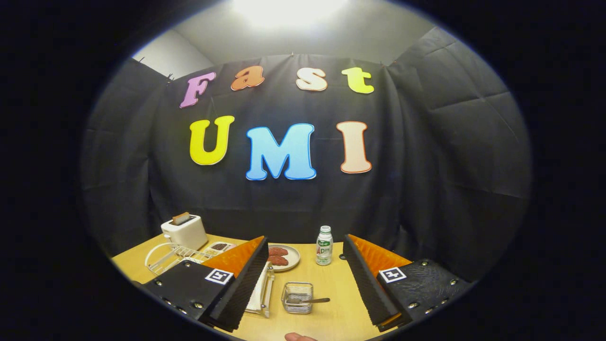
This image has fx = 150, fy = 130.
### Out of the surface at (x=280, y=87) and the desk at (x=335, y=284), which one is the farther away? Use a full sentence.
Between the surface at (x=280, y=87) and the desk at (x=335, y=284), the one lying at greater depth is the surface at (x=280, y=87).

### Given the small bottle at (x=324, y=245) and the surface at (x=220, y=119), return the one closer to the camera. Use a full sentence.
Between the small bottle at (x=324, y=245) and the surface at (x=220, y=119), the one that comes first in depth is the small bottle at (x=324, y=245).

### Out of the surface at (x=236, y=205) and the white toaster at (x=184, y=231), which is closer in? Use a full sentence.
Between the surface at (x=236, y=205) and the white toaster at (x=184, y=231), the one more in the foreground is the white toaster at (x=184, y=231).

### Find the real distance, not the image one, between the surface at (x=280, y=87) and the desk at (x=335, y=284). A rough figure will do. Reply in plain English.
Straight-line distance, the surface at (x=280, y=87) to the desk at (x=335, y=284): 108 cm.

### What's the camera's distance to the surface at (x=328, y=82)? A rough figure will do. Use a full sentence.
The surface at (x=328, y=82) appears at a camera distance of 75 cm.

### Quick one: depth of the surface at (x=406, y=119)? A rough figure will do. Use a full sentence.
From the viewpoint of this photo, the surface at (x=406, y=119) is 71 cm away.

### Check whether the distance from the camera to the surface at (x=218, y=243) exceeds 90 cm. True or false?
false

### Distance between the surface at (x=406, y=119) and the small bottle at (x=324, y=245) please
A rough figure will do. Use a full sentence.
A string stretched from the surface at (x=406, y=119) to the small bottle at (x=324, y=245) would measure 87 cm.

